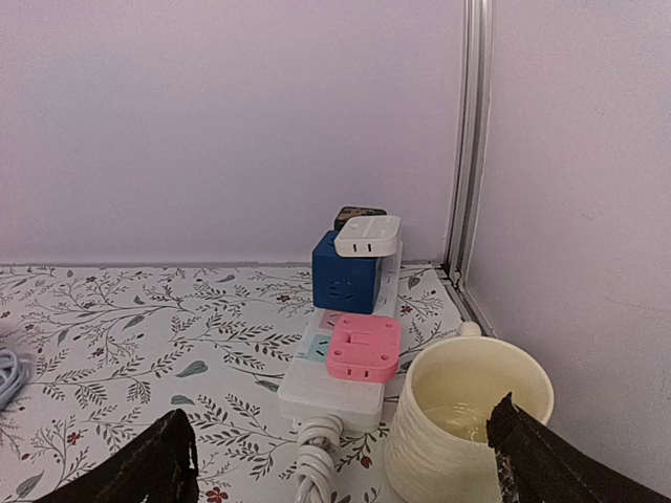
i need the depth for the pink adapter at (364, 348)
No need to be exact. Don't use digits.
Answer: Twenty-seven centimetres.
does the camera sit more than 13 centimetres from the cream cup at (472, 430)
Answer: Yes.
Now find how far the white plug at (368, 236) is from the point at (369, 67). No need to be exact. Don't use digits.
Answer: Twenty-four centimetres.
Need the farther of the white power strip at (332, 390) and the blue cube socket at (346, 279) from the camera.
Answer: The blue cube socket.
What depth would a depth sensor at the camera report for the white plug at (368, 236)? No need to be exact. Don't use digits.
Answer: Thirty-one centimetres.
